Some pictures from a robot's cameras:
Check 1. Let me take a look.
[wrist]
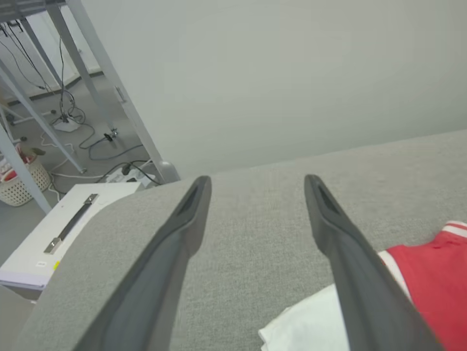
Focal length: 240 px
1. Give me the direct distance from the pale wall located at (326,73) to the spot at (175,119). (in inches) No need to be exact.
about 14 inches
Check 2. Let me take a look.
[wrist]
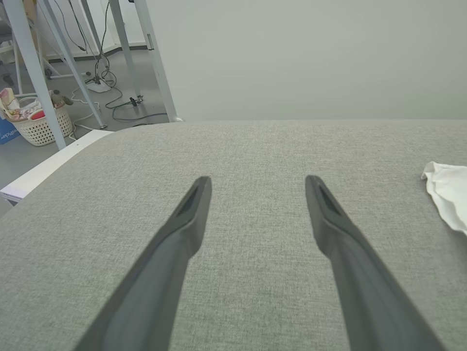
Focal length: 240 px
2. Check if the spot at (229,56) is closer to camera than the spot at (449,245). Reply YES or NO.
NO
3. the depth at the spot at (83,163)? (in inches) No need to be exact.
about 13 inches
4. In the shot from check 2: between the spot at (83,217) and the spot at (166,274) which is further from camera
the spot at (83,217)
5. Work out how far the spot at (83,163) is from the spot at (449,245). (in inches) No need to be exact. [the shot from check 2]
about 16 inches
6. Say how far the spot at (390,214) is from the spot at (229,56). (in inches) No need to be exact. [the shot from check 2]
about 19 inches
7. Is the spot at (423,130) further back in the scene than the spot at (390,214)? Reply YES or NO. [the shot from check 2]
YES
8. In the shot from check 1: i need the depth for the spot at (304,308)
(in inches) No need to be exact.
about 8 inches
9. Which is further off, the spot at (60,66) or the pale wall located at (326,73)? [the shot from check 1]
the spot at (60,66)
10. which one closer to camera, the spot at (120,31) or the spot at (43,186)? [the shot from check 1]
the spot at (120,31)
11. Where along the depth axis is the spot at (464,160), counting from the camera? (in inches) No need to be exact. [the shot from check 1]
about 11 inches
